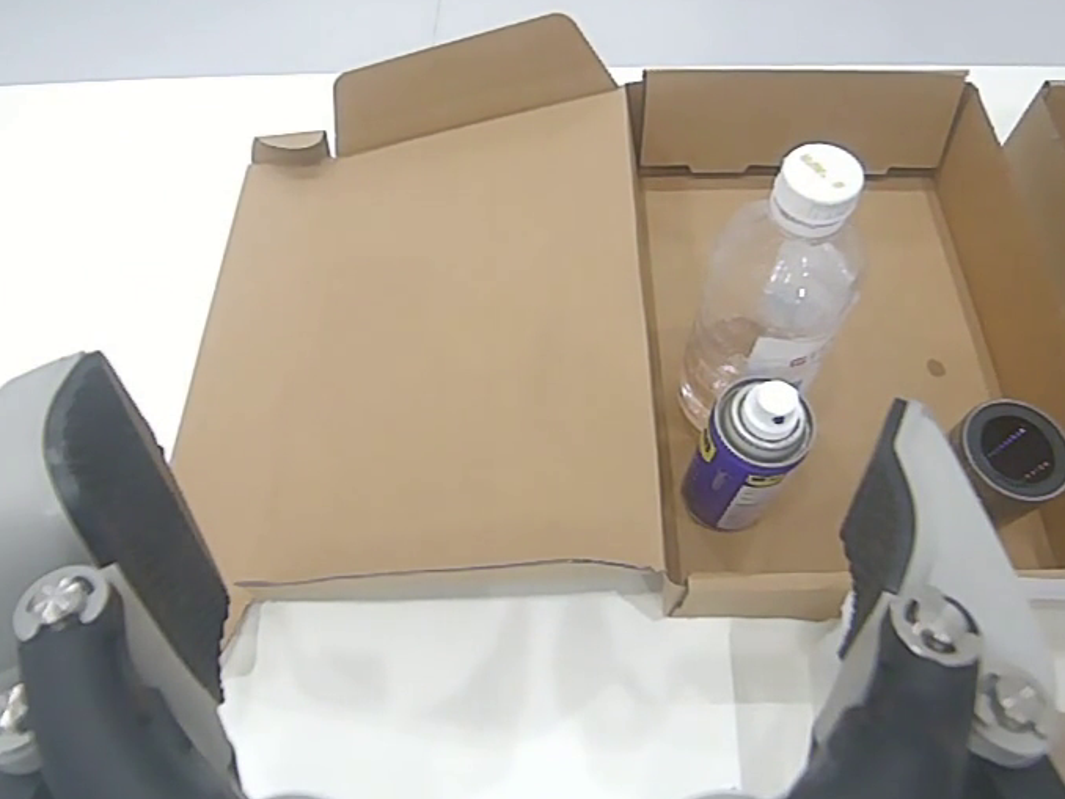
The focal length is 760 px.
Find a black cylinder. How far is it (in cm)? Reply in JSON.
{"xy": [1015, 459], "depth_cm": 35.0}
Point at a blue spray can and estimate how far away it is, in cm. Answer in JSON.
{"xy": [750, 451], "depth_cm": 31.6}
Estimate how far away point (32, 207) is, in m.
0.535
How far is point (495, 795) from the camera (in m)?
0.342
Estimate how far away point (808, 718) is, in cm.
35.2
